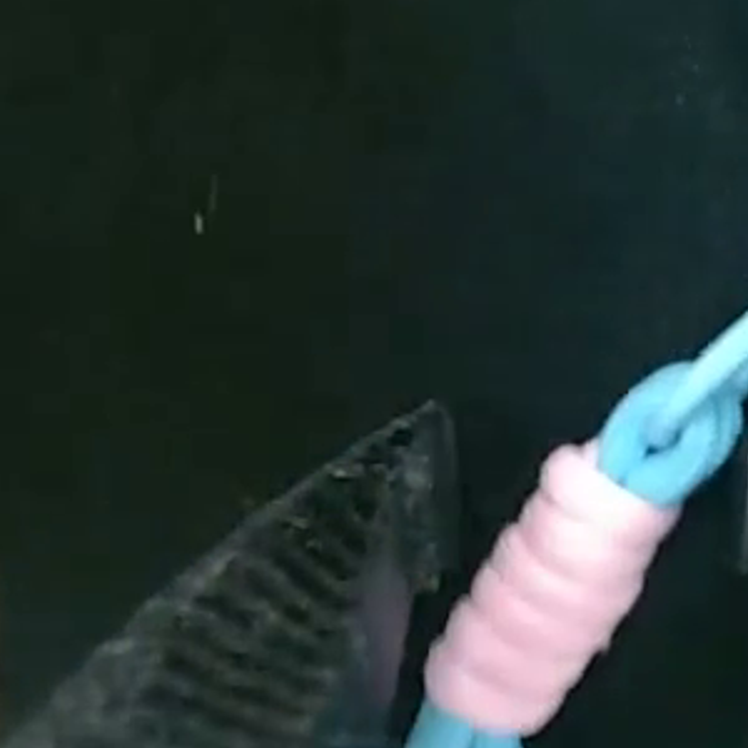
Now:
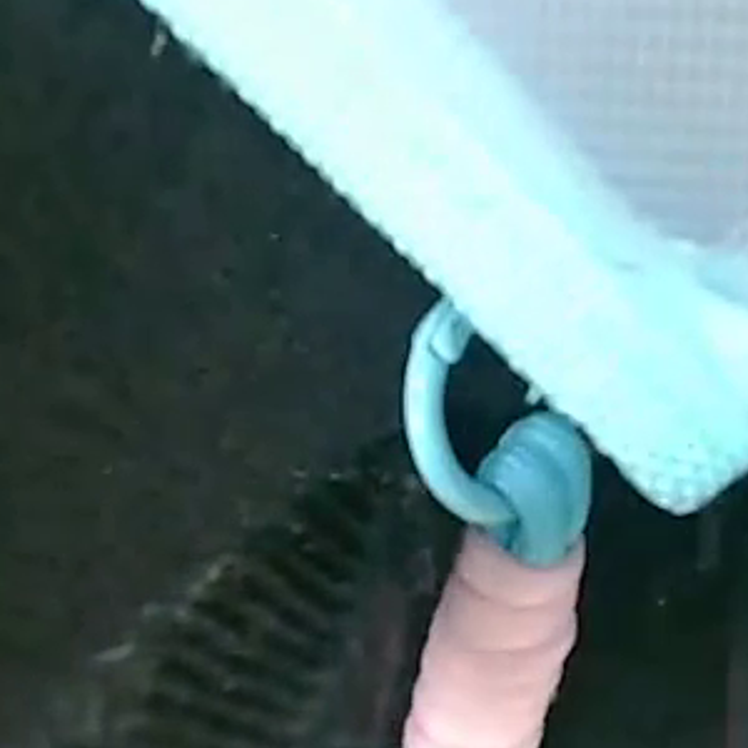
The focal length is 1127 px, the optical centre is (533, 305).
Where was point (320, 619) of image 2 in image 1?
on the gripper
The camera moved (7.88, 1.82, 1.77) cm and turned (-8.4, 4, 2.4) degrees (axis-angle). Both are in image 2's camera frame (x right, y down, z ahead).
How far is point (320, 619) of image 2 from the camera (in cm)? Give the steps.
Match in image 1: it moves with the camera, so can't triangulate
Depth ≈ 9.8 cm
